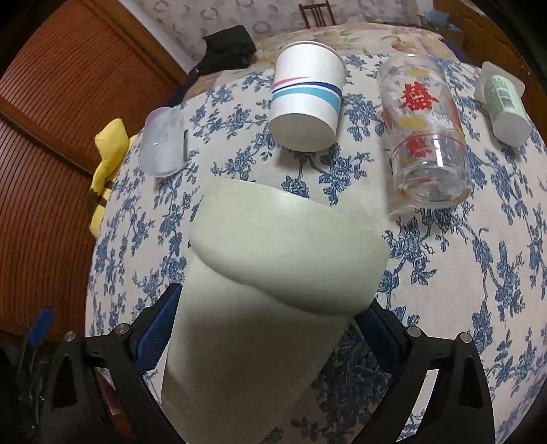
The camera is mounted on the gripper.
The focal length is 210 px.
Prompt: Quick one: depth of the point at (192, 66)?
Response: Approx. 158.6 cm

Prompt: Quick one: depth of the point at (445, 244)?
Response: Approx. 10.2 cm

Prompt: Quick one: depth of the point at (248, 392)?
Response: Approx. 7.3 cm

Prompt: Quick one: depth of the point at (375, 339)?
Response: Approx. 7.6 cm

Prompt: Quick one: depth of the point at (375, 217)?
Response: Approx. 12.9 cm

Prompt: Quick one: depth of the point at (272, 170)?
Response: Approx. 17.4 cm

